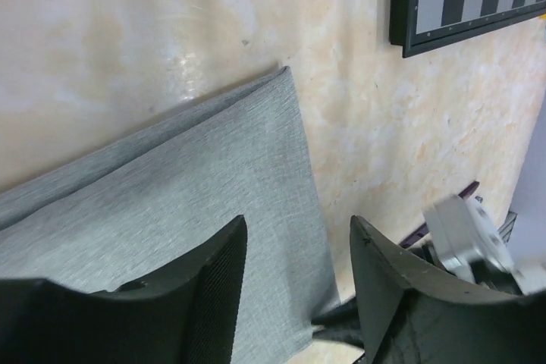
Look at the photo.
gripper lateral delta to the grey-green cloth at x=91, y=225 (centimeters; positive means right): -10.4
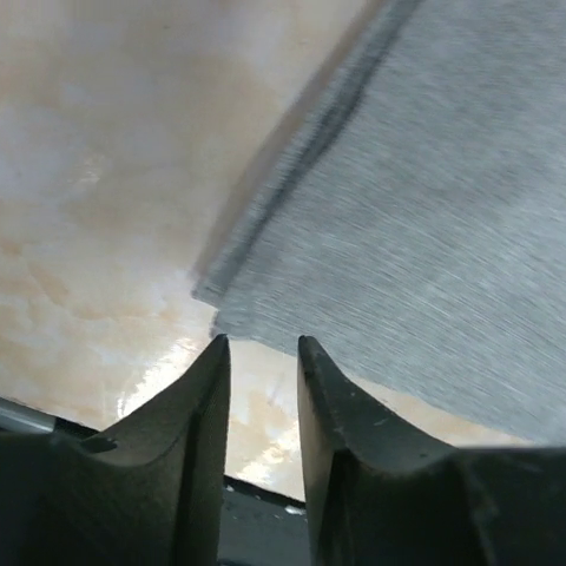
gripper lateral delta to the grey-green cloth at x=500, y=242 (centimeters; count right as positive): 8.4
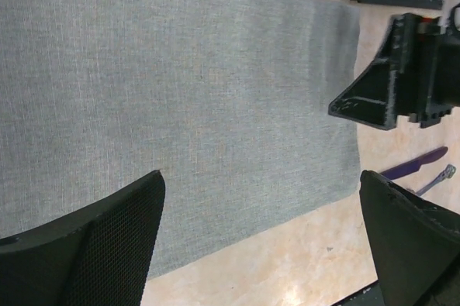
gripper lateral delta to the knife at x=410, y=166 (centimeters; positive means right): 23.4
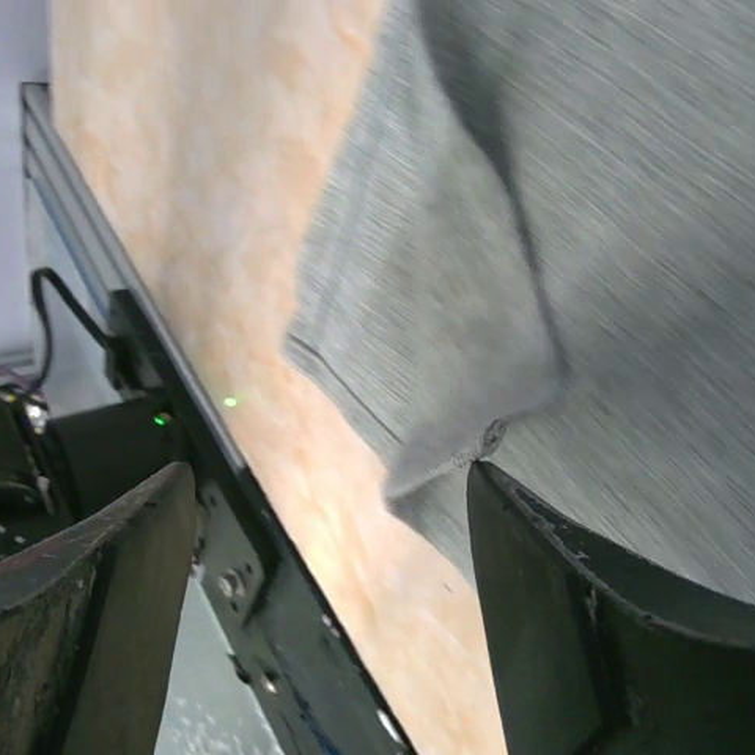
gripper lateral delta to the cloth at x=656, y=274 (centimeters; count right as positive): 6.4
